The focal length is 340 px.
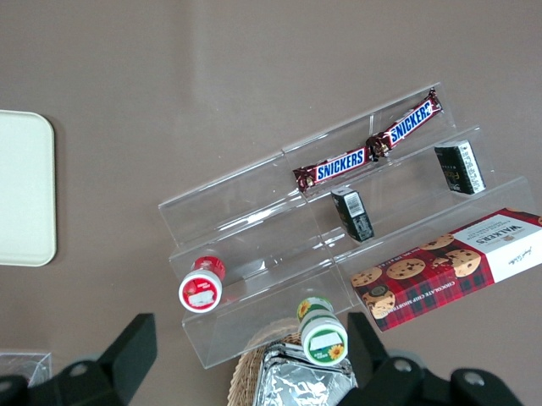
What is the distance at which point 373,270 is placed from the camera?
0.435 meters

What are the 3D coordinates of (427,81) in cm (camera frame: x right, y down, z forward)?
(25.5, -20.1, 57.0)

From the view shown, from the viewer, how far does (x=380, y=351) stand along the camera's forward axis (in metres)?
0.109

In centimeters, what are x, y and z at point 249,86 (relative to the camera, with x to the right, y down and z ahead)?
(-4.4, -18.9, 55.5)

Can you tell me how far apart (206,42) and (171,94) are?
0.328 ft

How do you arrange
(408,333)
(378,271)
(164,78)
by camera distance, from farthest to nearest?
(408,333) → (164,78) → (378,271)

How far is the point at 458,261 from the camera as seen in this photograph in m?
0.371

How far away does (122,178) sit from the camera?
1.847 ft

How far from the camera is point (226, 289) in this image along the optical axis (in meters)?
0.576

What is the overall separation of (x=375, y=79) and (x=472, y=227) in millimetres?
287

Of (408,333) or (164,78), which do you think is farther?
(408,333)

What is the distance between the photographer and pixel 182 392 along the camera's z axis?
2.017 ft

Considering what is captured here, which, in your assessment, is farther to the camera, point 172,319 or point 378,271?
point 172,319

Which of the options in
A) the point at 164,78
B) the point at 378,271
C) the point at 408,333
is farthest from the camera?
the point at 408,333

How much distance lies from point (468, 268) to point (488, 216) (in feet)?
0.381

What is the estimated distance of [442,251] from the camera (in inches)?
15.83

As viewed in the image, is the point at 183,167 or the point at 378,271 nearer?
the point at 378,271

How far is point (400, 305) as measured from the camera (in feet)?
1.202

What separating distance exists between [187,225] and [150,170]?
0.364 ft

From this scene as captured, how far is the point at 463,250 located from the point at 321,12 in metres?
0.421

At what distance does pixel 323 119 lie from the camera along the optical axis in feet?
1.865

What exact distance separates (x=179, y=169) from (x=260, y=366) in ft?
1.155

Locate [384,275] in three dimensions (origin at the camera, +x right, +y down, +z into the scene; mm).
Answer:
(131, 91, 410)
